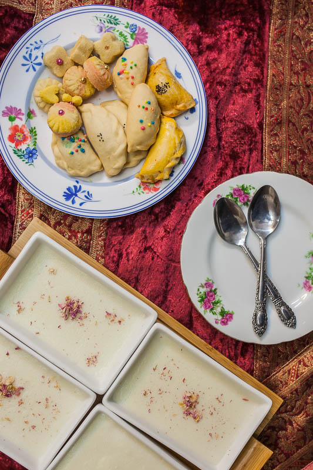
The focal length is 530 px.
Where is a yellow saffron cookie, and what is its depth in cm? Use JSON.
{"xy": [163, 152], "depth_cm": 50.7}
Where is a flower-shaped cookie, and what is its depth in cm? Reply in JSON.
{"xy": [46, 94], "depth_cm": 50.9}
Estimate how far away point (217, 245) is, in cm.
51.6
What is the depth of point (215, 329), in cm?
52.8
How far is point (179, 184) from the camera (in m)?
0.52
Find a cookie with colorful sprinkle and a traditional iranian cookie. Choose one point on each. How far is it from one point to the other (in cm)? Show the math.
Cookie with colorful sprinkle: pixel (142, 118), depth ≈ 50.3 cm
Traditional iranian cookie: pixel (105, 137), depth ≈ 51.2 cm
Offset in the image plane ≈ 3.9 cm
Depth offset = 51.2 - 50.3 = 0.9 cm
Distance = sqrt(offset in the image plane^2 + depth offset^2) = sqrt(3.9^2 + 0.9^2) = 4.0 cm
